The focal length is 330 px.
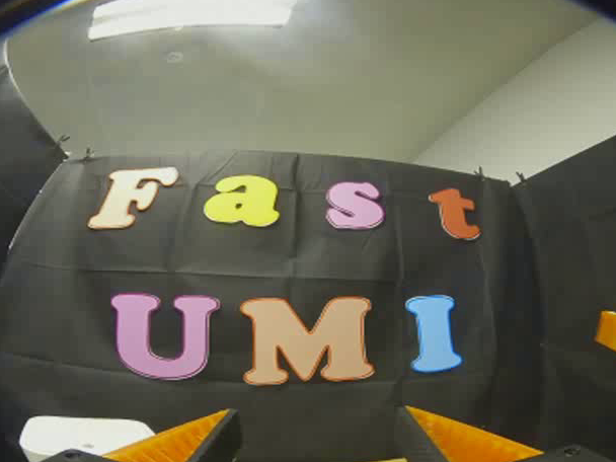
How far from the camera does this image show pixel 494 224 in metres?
0.932

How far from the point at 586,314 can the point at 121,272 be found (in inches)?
53.78

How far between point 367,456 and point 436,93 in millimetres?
2594

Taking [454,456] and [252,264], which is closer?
[454,456]

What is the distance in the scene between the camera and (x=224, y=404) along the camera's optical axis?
675 mm

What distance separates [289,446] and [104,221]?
3.094ft

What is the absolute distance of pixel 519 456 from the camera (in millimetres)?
62

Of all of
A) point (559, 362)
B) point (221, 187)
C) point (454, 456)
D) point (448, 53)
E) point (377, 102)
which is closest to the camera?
point (454, 456)

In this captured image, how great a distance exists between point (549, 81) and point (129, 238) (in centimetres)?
246.4

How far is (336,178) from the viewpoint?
1.090m

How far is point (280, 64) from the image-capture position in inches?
78.86

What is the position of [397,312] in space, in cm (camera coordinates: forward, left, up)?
(82.3, -24.7, -24.9)

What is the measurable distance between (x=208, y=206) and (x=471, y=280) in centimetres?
85.6

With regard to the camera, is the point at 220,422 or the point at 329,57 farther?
the point at 329,57

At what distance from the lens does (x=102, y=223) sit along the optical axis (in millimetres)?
883

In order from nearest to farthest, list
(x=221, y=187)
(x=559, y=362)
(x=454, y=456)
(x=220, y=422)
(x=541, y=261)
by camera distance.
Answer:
(x=454, y=456)
(x=220, y=422)
(x=559, y=362)
(x=541, y=261)
(x=221, y=187)

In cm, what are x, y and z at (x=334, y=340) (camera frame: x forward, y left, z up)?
(76.2, -6.8, -31.5)

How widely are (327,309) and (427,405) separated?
16.45 inches

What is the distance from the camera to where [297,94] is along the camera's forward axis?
2.271 m

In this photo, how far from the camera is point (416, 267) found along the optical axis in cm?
90.7

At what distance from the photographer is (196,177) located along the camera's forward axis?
105.3cm

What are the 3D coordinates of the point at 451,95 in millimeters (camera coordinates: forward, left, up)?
(2141, -1090, 1267)

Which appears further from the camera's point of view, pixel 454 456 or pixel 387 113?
pixel 387 113
